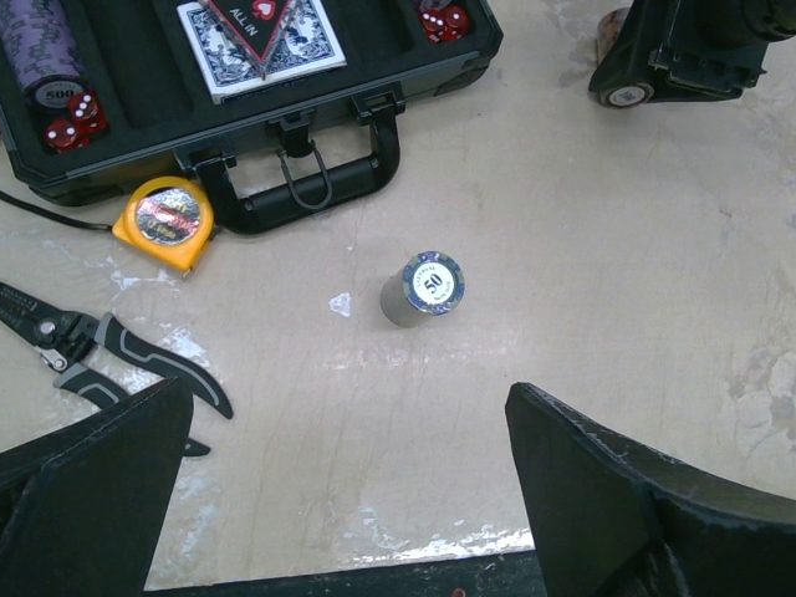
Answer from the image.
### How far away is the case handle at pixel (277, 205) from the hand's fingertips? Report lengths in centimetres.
Approx. 24.2 cm.

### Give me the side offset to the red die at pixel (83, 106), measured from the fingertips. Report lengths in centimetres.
17.1 cm left.

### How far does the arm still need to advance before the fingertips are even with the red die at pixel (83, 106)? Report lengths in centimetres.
Approx. 22.5 cm.

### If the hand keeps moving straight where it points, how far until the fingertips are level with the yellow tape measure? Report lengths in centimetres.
Approx. 19.1 cm.

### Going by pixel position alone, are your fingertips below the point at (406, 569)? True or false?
False.

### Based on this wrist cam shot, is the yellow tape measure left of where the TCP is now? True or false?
True.

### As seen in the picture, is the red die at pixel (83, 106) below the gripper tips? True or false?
False.

